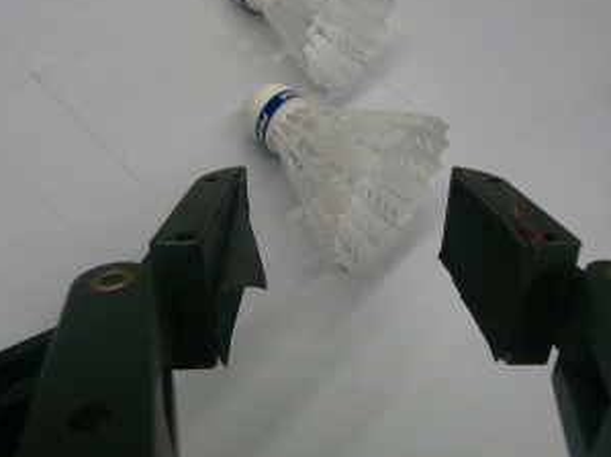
1. Find the distance between the spot at (23, 156) and the camera. No need to be exact.
18 cm
2. Depth reading at the spot at (180, 105)? No need to be exact.
20 cm
3. which is deeper the spot at (307, 311) or the shuttlecock near (354, 160)
the spot at (307, 311)
4. Depth to the spot at (160, 251), please. No need to be exact.
8 cm
